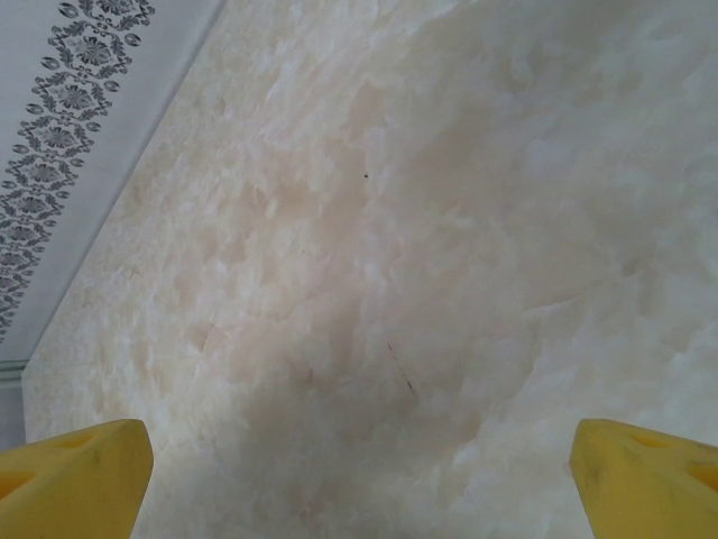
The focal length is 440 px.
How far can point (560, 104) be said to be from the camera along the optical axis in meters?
0.201

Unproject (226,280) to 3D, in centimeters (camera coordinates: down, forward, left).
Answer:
(0.5, 37.4, 11.3)

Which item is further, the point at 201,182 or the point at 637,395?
the point at 201,182

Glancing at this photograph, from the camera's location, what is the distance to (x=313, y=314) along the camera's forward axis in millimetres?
300

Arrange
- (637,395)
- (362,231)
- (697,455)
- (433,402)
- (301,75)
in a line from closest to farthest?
(697,455) → (637,395) → (433,402) → (362,231) → (301,75)

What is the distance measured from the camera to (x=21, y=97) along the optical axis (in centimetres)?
44.8

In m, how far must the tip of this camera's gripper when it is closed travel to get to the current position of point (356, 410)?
0.182

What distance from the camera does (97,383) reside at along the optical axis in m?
0.558

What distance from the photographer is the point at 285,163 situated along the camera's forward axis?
1.085 feet

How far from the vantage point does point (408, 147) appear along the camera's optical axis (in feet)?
0.840

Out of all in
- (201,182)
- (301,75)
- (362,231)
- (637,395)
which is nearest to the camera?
(637,395)

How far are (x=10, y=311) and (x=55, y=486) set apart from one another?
837 millimetres

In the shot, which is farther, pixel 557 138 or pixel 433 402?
pixel 433 402

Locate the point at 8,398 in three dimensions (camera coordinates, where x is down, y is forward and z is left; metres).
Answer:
(0.233, 0.823, 0.661)

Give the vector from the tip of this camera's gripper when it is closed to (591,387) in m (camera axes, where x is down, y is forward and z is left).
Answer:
(0.012, 0.091, -0.097)

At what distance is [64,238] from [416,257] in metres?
0.598

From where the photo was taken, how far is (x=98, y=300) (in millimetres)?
576

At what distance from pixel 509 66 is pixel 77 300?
2.130ft

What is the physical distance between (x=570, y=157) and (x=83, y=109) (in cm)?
50.8

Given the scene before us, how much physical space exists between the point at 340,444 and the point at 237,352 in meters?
0.126

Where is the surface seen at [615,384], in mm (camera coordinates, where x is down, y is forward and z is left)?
(45, 178, -104)

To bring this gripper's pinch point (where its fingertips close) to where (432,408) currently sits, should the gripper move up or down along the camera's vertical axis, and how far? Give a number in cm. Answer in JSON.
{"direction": "down", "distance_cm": 3.6}

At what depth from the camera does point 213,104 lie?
40.8 cm

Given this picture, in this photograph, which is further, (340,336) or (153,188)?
(153,188)

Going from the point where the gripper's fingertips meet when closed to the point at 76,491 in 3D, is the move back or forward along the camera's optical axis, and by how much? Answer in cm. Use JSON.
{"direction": "back", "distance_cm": 2.2}

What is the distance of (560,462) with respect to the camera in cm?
19.0

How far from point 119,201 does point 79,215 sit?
103 millimetres
